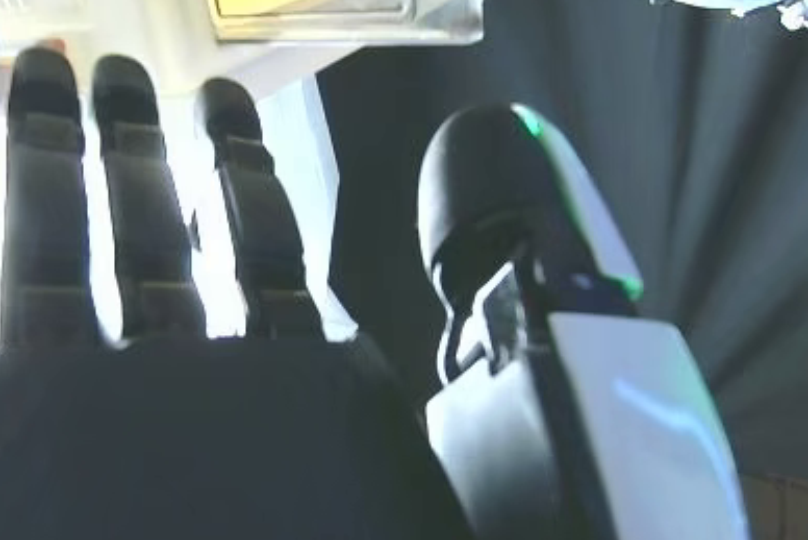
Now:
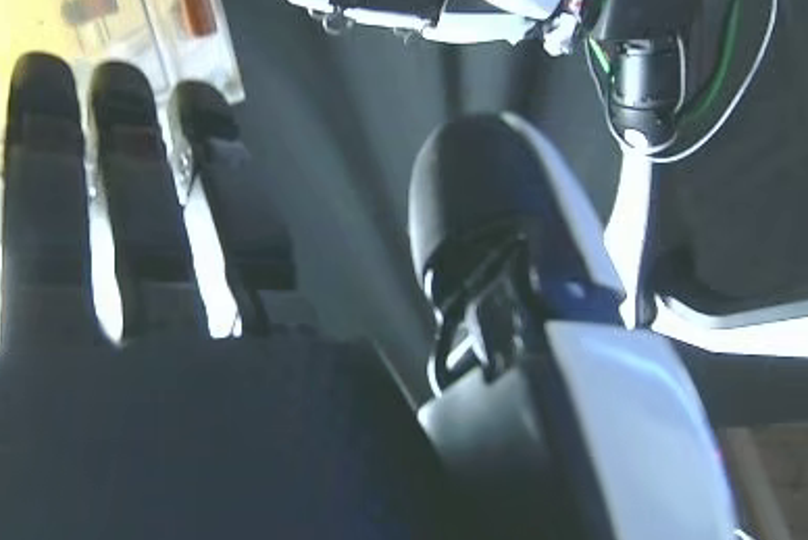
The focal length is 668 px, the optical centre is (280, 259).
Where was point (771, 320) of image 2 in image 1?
out of view
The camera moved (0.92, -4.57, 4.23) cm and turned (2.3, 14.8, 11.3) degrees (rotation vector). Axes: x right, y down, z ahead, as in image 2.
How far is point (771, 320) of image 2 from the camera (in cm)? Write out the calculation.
Same point in image 1: out of view, so can't triangulate
Estimated depth ≈ 45.9 cm
